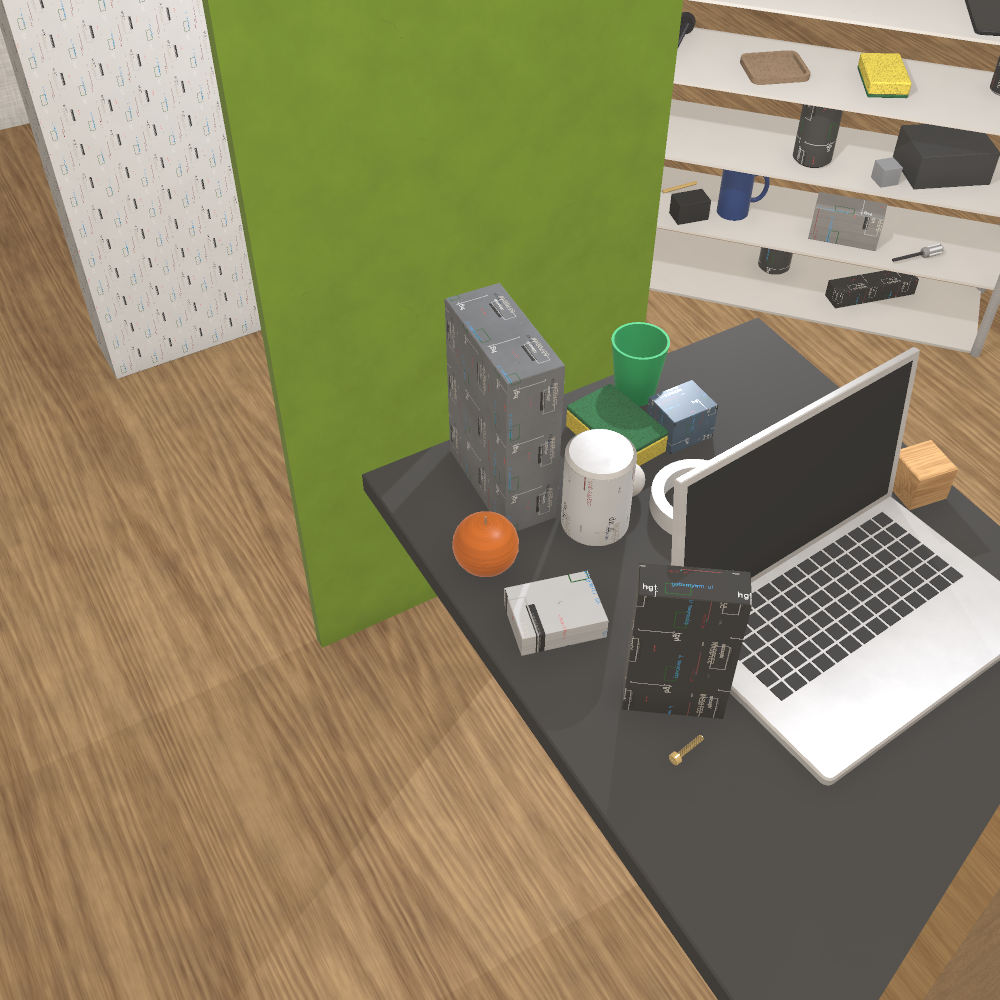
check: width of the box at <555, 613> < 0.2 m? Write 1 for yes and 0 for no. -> 1
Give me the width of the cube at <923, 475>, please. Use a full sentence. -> For the cube at <923, 475>, the width is 0.06 m.
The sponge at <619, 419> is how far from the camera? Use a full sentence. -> From where the picture was taken, the sponge at <619, 419> is about 1.38 m away.
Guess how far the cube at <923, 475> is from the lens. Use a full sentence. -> The estimated depth of the cube at <923, 475> from the camera is 1.30 m.
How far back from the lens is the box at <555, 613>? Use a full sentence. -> Seen from the camera, the box at <555, 613> lies at a depth of 1.19 m.
